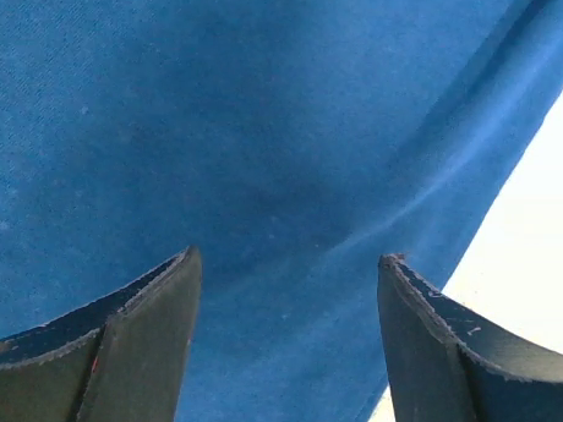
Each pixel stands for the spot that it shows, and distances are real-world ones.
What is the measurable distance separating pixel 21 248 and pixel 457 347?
136mm

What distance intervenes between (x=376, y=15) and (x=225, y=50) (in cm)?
5.8

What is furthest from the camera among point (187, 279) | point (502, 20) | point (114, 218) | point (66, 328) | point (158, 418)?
point (502, 20)

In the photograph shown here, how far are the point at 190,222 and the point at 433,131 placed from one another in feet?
0.334

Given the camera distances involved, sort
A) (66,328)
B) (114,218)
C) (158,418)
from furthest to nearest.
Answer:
(114,218), (158,418), (66,328)

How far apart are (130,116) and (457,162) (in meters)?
0.130

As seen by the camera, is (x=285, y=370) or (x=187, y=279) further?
(x=285, y=370)

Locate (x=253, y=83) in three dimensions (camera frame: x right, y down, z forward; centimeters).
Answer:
(-0.9, -4.4, 16.4)

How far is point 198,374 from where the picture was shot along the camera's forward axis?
186mm

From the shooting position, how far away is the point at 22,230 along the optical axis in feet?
0.506

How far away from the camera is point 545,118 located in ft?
0.679

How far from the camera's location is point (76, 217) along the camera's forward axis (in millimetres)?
158

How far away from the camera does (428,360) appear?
8.7 cm

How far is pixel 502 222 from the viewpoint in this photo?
0.213 metres

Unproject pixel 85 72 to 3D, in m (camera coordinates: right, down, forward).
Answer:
(-0.060, -0.042, 0.149)

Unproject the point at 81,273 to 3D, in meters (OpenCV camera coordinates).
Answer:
(-0.066, 0.021, 0.163)

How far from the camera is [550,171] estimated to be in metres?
0.215

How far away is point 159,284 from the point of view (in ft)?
0.376

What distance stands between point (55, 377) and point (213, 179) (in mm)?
106

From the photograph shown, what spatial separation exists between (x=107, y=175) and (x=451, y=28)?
139 mm

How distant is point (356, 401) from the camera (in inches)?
8.29

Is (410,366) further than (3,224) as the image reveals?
No

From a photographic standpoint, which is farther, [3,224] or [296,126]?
[296,126]
